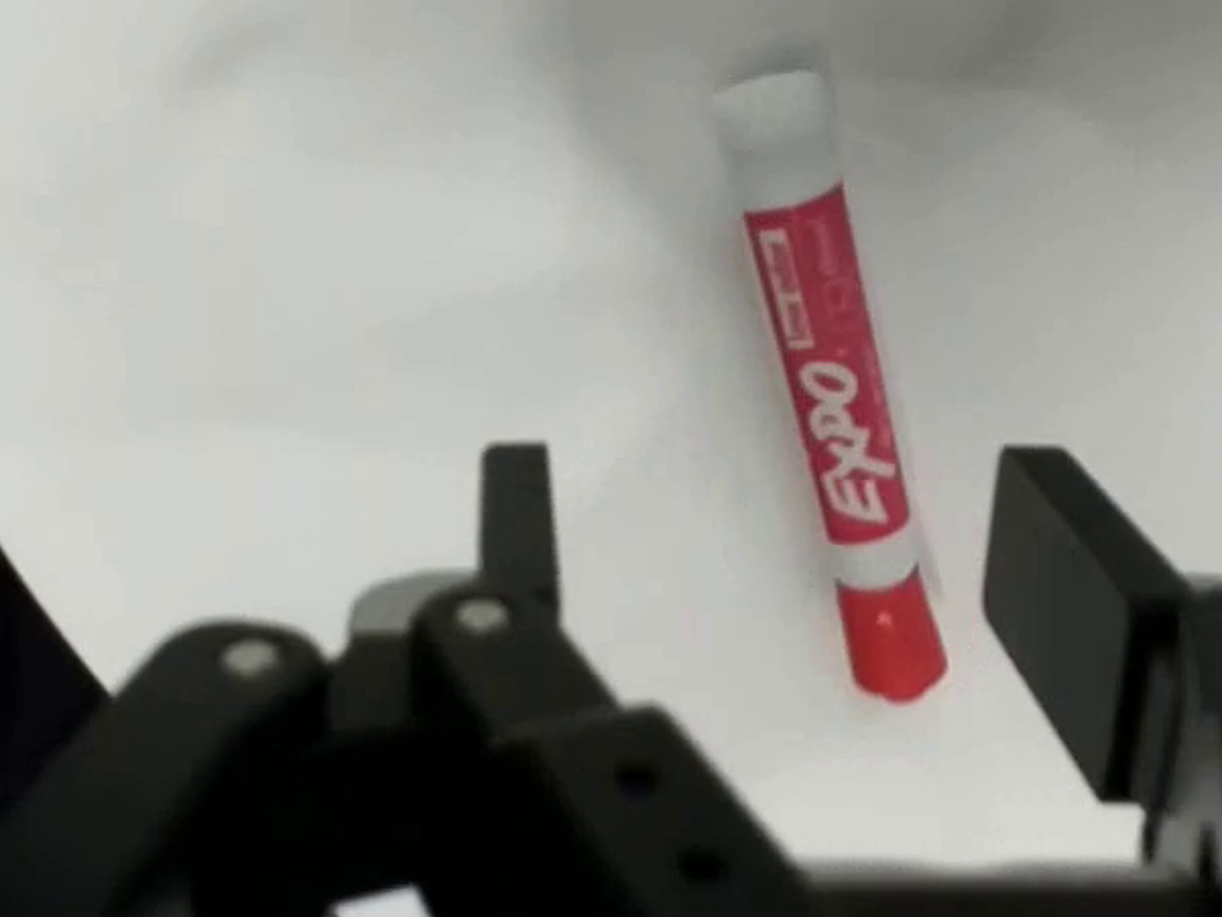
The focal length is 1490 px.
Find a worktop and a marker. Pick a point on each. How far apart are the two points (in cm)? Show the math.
Worktop: pixel (159, 247), depth ≈ 34.2 cm
Marker: pixel (828, 389), depth ≈ 28.9 cm
Offset in the image plane ≈ 14.5 cm
Depth offset = 34.2 − 28.9 = 5.3 cm
Straight-line distance = √(offset in the image plane² + depth offset²) = √(14.5² + 5.3²) = 15.4 cm
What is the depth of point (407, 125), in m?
0.309
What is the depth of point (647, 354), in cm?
31.0
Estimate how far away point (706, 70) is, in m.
0.284
